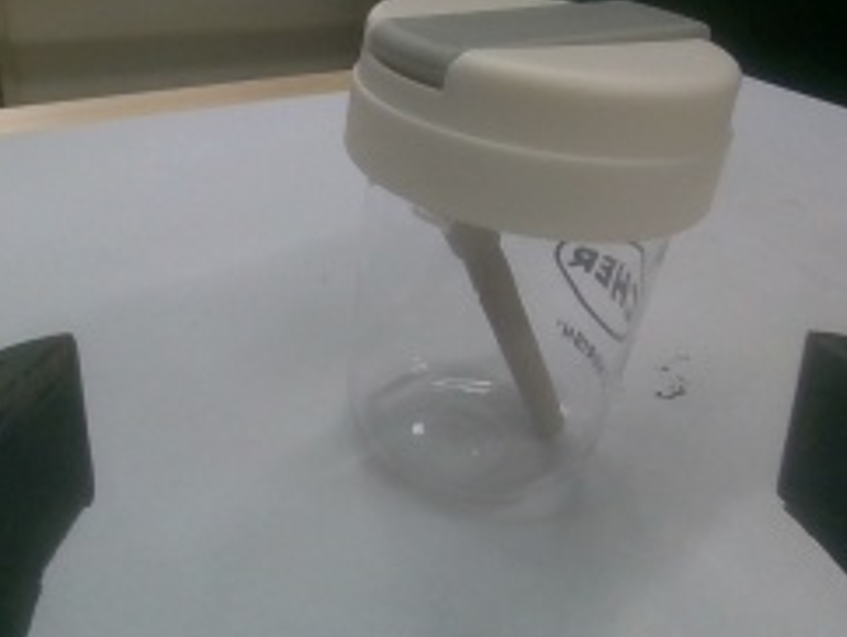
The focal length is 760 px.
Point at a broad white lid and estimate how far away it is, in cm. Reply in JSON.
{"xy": [537, 120], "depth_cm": 13.2}
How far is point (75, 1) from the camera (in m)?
1.411
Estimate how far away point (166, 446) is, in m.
0.211
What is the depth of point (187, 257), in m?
0.299
